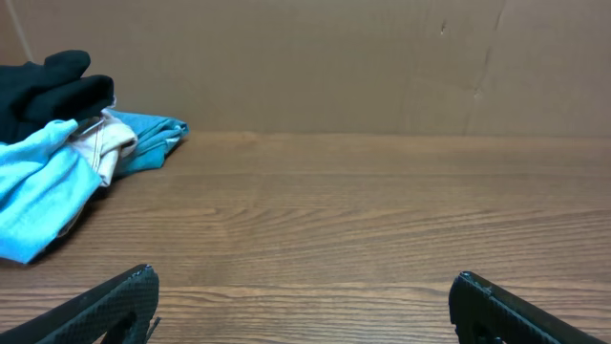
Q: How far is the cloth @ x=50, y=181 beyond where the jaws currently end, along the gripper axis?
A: 0.220 m
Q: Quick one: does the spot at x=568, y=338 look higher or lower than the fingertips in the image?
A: lower
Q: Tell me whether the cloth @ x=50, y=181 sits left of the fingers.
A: yes
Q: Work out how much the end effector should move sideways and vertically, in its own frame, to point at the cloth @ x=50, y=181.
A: left 0.275 m, down 0.080 m
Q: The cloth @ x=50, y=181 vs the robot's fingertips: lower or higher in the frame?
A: higher
